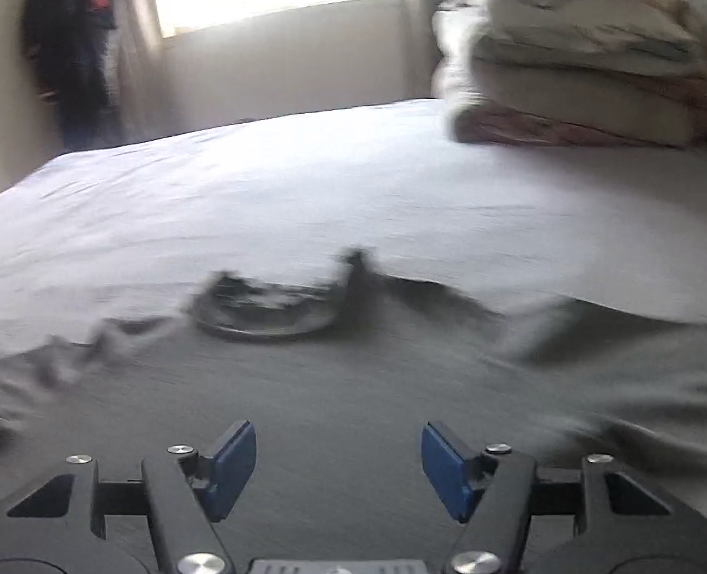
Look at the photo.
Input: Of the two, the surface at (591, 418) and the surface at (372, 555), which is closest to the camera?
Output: The surface at (372, 555), by the look of it.
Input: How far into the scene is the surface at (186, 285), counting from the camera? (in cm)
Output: It's 40.0 cm away.
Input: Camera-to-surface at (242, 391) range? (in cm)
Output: The depth is 25.5 cm.
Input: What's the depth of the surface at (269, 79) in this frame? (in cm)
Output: Estimated at 232.6 cm.
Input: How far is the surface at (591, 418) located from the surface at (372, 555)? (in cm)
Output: roughly 12.2 cm
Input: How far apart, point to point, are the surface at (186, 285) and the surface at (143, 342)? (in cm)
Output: It comes to 9.6 cm.
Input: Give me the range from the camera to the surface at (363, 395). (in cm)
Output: That's 24.0 cm.
